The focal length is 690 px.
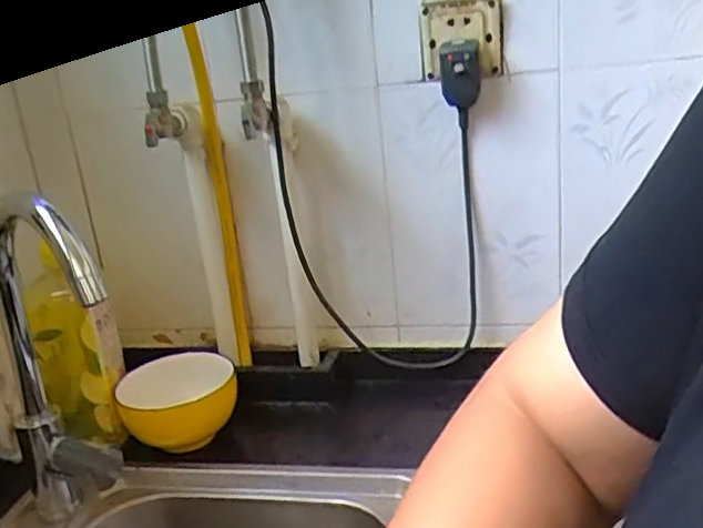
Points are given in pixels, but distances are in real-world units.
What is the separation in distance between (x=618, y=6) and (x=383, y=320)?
1.453ft

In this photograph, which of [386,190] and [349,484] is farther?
[386,190]

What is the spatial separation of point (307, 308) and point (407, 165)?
0.216 m

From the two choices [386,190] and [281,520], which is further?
[386,190]

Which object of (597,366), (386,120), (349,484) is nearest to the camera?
(597,366)

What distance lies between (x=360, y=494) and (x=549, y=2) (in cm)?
54.3

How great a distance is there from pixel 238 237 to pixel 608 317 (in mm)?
615

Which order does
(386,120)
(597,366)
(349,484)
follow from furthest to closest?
(386,120), (349,484), (597,366)

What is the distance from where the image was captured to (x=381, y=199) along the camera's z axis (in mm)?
812

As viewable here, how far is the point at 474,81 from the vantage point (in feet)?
2.412

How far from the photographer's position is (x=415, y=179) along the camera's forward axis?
2.602 ft

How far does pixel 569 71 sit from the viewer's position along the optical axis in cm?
74.8

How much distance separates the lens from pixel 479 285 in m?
0.822

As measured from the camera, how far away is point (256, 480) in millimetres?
715

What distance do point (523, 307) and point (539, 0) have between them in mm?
343

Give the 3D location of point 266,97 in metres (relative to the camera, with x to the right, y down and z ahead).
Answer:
(-0.089, -0.176, 0.730)

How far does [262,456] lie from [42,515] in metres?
0.227

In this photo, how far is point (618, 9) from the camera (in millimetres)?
727

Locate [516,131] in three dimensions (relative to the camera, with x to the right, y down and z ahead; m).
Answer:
(0.181, -0.145, 0.760)

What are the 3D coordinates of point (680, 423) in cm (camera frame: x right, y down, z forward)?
(10.5, 5.1, 22.2)

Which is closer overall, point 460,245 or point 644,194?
point 644,194

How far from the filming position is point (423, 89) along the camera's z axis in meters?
0.777

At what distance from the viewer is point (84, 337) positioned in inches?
30.82
